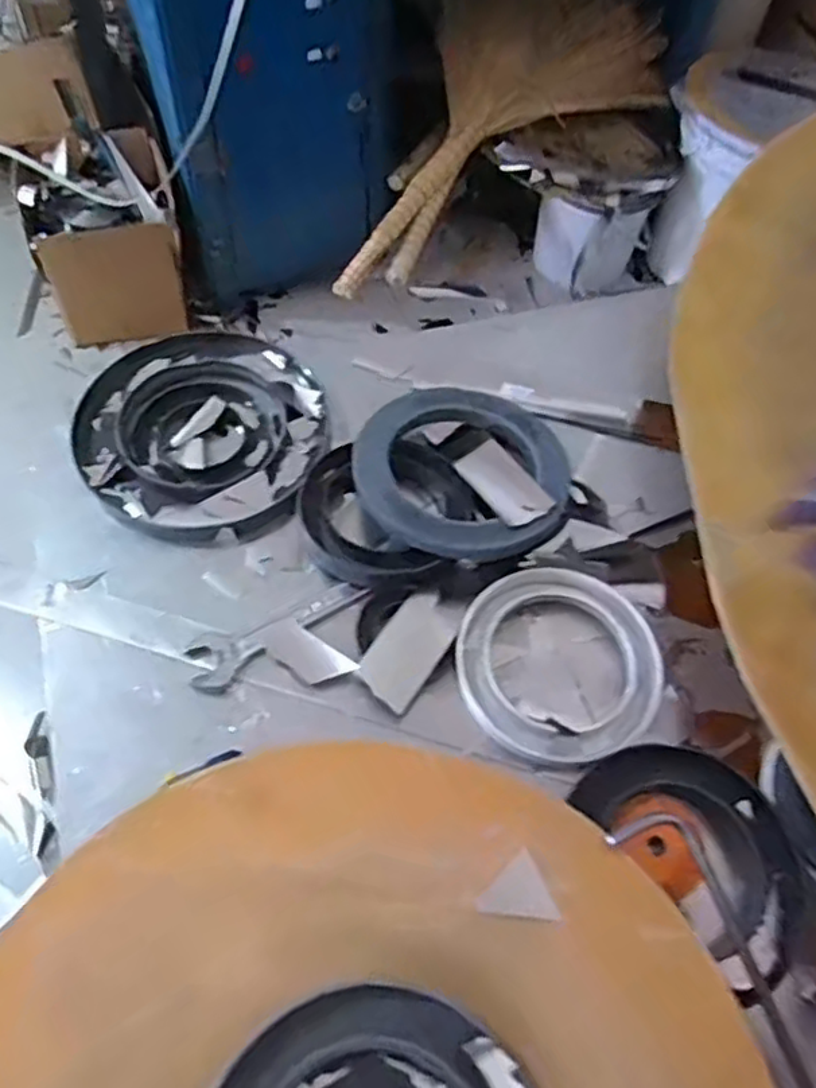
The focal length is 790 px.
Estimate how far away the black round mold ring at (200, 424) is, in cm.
60.9
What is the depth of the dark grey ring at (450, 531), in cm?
56.9
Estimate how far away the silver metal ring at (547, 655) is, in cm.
52.2
